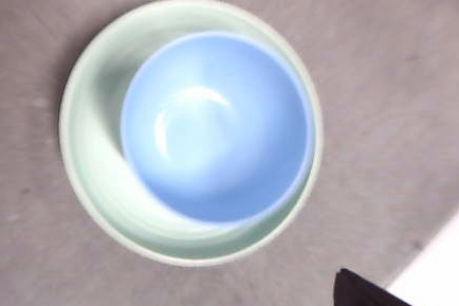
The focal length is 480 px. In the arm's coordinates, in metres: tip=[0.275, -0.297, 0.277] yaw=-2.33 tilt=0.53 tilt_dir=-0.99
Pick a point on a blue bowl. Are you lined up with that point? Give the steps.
Blue bowl: at (218, 135)
Spot straight below the gripper: (117, 260)
Error right in the picture ~ 0.083 m
Error up in the picture ~ 0.100 m
Picture right, in the arm's axes = (cos(yaw), sin(yaw)) = (cos(-2.33), sin(-2.33)) = (-0.688, -0.725)
Picture up, in the arm's axes = (-sin(yaw), cos(yaw)) = (0.725, -0.688)
Move = error right * picture right + error up * picture up = 0.083 * (-0.688, -0.725) + 0.100 * (0.725, -0.688) = (0.015, -0.129) m
New position = tip + move = (0.275, -0.297) + (0.015, -0.129) = (0.290, -0.426) m
Length of the move = sqrt(0.015**2 + (-0.129)**2) = 0.130 m
Lined up (within 0.02 m)? 0.130 >= 0.02, so no
